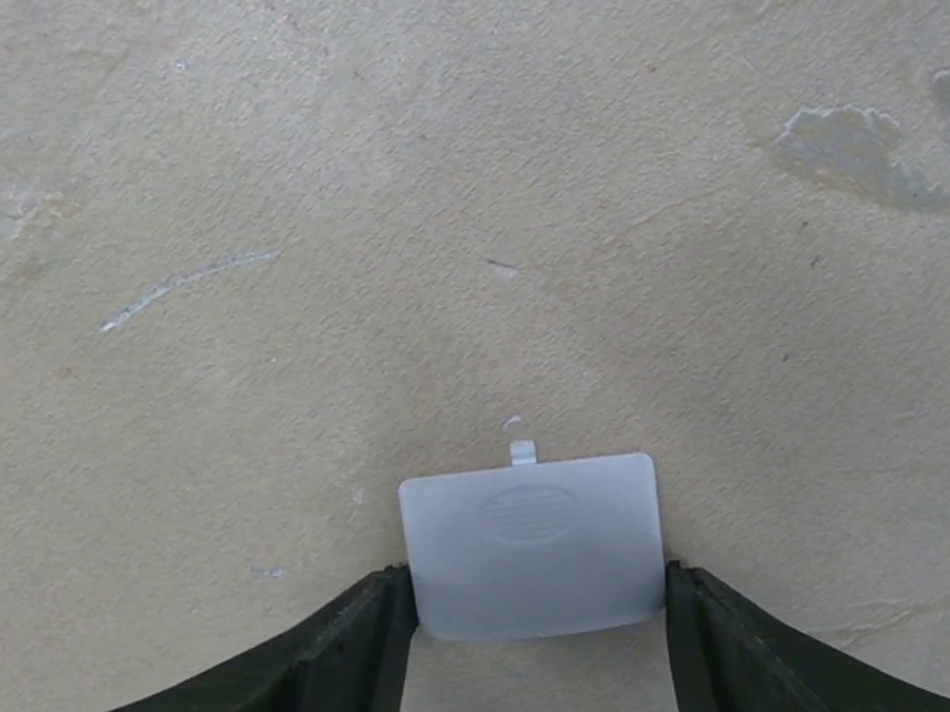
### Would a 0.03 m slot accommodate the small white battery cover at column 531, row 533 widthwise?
No

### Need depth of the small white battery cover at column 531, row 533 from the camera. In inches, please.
5.6 in

